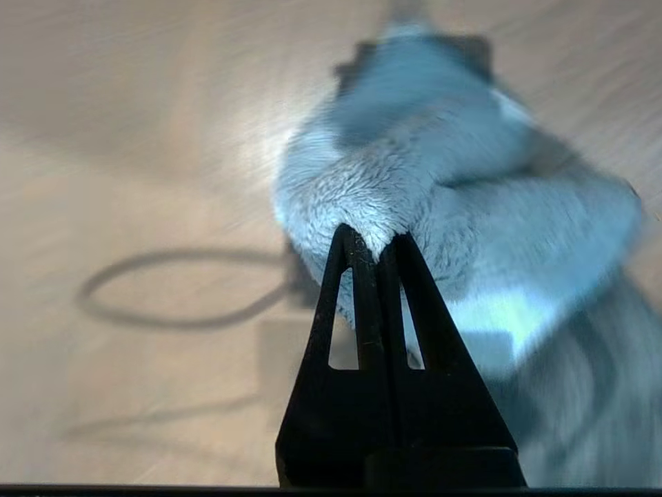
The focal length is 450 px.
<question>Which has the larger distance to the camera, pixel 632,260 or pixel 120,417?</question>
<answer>pixel 120,417</answer>
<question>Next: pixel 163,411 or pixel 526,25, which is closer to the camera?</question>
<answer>pixel 526,25</answer>
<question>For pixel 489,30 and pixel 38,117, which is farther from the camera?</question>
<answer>pixel 38,117</answer>
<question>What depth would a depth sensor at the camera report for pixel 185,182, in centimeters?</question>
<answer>20.3</answer>
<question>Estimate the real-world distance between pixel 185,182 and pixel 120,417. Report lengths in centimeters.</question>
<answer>13.7</answer>
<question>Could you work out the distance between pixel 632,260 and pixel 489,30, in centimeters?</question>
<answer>11.3</answer>
